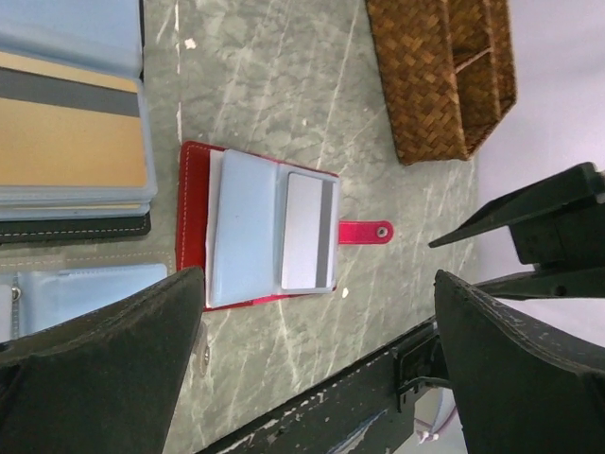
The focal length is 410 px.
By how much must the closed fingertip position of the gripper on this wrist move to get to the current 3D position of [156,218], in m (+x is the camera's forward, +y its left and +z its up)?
(0.089, 0.088, 0.023)

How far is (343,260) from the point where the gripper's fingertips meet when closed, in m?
0.237

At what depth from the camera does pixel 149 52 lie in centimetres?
23.3

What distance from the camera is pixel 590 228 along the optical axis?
25.7 cm

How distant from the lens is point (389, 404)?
456mm

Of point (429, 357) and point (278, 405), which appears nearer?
point (278, 405)

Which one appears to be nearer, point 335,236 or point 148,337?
point 148,337

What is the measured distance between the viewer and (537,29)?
0.671m

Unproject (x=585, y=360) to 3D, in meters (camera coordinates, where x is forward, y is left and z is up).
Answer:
(0.066, -0.049, -0.023)

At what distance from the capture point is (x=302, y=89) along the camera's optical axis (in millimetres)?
332

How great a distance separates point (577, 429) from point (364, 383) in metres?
0.381

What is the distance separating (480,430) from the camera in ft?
0.321

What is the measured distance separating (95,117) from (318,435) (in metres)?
0.305

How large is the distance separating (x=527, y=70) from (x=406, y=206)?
0.421 metres

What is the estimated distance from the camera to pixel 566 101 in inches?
25.56

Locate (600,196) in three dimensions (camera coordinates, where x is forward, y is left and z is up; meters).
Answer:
(0.250, -0.195, 0.020)

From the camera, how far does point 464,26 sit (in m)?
0.486

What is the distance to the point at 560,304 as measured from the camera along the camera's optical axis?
677mm

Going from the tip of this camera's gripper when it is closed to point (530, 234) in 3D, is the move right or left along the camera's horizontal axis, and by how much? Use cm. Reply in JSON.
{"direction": "right", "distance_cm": 17.1}

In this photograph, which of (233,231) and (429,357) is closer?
(233,231)

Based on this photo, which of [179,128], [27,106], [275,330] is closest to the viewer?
[27,106]

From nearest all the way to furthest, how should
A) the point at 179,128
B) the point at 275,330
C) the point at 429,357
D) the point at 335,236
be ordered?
the point at 179,128
the point at 275,330
the point at 335,236
the point at 429,357

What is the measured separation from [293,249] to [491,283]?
150mm

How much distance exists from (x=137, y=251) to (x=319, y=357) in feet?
0.642

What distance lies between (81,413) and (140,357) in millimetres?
23

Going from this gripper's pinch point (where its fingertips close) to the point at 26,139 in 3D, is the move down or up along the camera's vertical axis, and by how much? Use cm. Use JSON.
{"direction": "up", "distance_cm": 5.5}

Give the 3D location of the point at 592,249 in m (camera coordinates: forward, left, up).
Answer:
(0.258, -0.195, -0.015)
